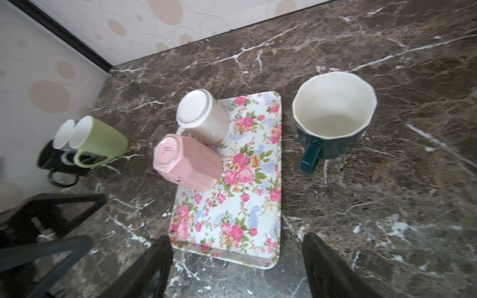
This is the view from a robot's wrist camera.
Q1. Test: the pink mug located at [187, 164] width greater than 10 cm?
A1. no

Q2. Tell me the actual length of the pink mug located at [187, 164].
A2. Roughly 12.6 cm.

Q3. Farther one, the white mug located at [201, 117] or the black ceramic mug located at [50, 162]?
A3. The black ceramic mug sits farther back.

